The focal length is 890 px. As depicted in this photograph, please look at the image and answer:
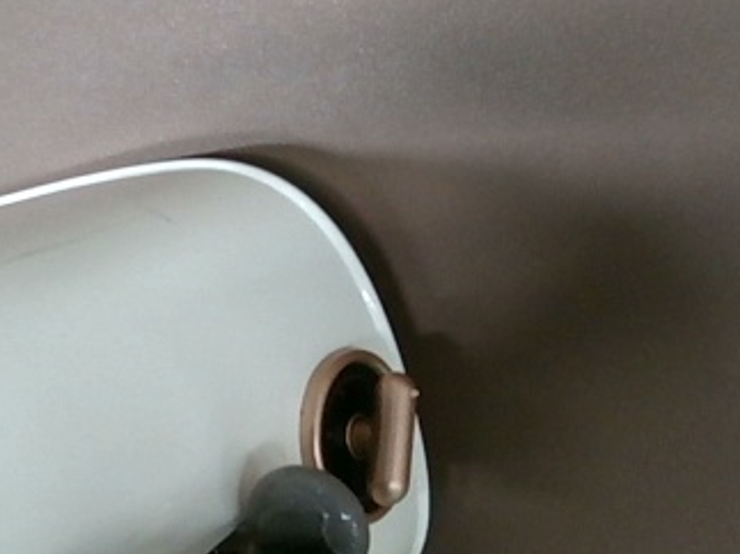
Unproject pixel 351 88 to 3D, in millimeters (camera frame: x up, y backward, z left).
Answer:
(47, -219, 5)

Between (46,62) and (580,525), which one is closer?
(580,525)

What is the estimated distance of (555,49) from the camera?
192 mm

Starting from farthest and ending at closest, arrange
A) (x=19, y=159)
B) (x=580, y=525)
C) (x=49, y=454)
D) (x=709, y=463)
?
(x=19, y=159) > (x=580, y=525) > (x=709, y=463) > (x=49, y=454)

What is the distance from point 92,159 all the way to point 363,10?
10.5 centimetres

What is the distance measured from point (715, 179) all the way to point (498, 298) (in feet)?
0.192

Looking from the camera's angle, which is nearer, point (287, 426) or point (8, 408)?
point (8, 408)

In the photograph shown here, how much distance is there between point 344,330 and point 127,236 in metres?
0.053

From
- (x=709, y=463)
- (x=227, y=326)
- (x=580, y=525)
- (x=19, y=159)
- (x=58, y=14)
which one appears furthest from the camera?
(x=19, y=159)

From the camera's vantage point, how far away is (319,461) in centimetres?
18.5

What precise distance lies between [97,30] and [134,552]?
6.39 inches

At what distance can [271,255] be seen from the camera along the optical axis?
7.85 inches

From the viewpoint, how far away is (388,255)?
230 millimetres

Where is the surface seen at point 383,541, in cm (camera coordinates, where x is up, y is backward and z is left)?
(-6.3, -21.0, -0.3)

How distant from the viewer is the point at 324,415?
190 mm

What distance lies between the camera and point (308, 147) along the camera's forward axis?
231 mm

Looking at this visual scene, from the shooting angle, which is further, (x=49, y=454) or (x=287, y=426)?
(x=287, y=426)

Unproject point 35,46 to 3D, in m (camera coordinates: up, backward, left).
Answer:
(0.070, -0.265, 0.101)

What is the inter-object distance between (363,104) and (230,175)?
37 mm

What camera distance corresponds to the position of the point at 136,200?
0.203m

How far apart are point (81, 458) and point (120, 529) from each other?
13 millimetres

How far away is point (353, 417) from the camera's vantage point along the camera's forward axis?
200 mm

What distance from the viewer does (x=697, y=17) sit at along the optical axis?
0.177m
